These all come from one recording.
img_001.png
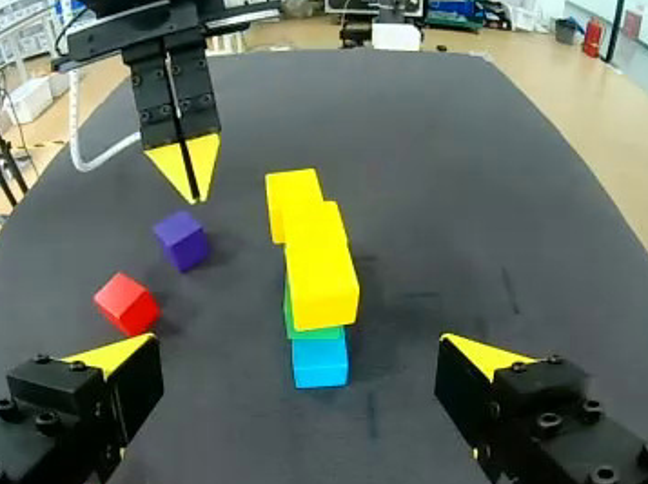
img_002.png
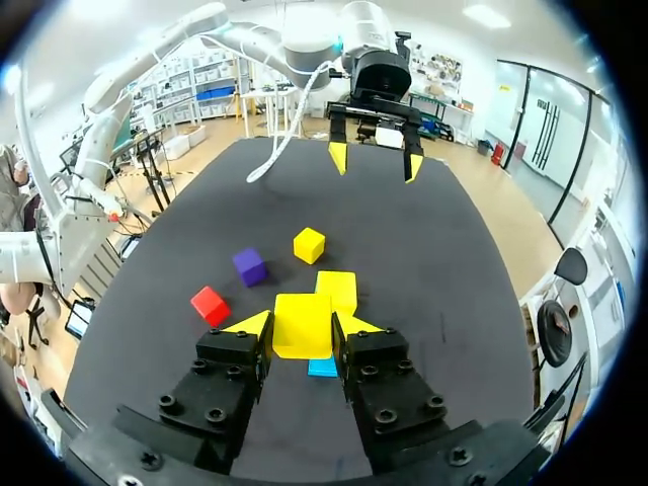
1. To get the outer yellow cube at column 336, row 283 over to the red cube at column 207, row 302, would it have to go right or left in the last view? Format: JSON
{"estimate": "left"}
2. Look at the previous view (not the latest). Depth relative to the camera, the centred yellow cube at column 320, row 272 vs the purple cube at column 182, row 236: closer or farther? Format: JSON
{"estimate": "closer"}
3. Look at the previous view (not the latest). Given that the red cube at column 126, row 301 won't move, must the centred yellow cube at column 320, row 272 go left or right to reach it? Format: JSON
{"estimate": "left"}
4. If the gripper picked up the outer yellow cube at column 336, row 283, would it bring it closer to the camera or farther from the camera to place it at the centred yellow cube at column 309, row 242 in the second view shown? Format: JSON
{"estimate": "farther"}
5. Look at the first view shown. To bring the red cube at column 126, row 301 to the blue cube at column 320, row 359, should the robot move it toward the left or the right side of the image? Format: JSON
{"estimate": "right"}
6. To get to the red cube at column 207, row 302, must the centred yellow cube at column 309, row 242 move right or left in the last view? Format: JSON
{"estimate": "left"}
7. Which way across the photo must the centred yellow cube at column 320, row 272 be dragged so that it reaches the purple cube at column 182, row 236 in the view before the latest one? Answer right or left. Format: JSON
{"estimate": "left"}
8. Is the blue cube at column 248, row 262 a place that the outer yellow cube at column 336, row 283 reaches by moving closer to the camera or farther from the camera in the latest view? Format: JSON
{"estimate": "farther"}
